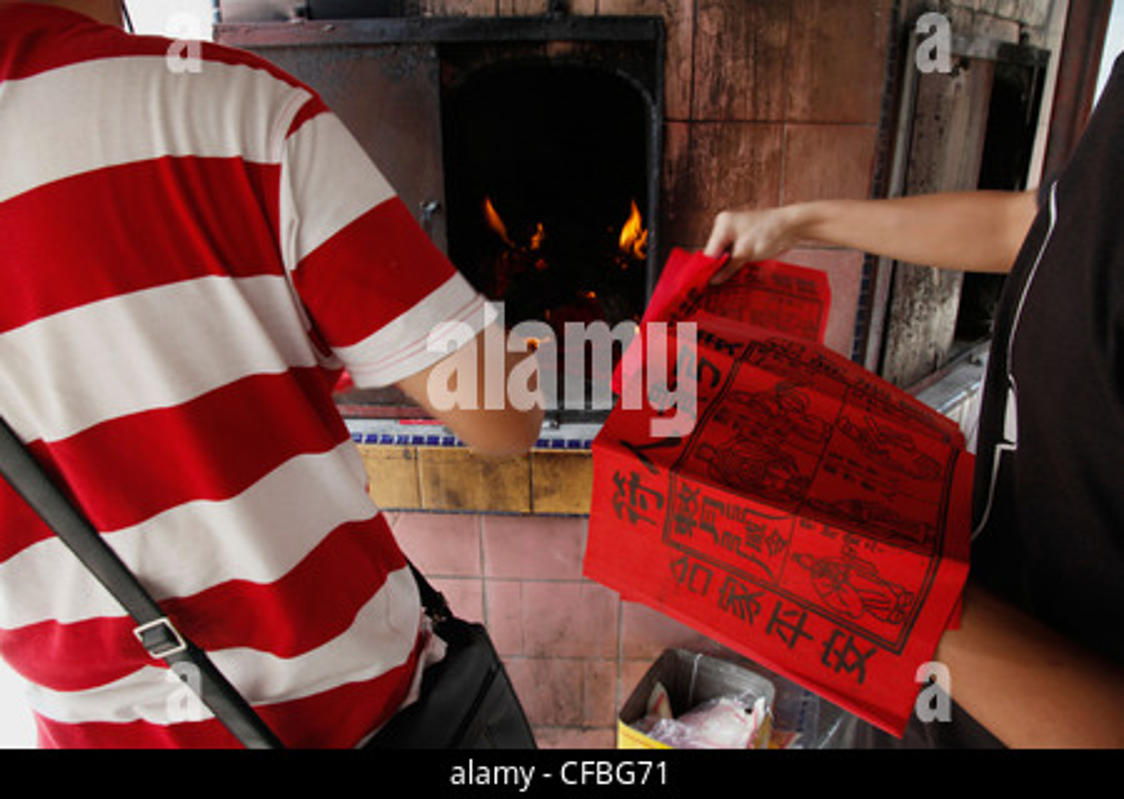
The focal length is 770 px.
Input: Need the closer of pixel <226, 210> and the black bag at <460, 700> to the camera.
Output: Should be pixel <226, 210>.
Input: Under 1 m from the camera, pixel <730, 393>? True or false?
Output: True
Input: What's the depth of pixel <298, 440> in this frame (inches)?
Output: Looks like 26.3 in.
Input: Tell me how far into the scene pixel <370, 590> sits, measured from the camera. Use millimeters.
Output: I'd say 738 mm.
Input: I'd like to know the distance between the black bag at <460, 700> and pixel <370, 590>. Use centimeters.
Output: Best guess: 17.1 cm.
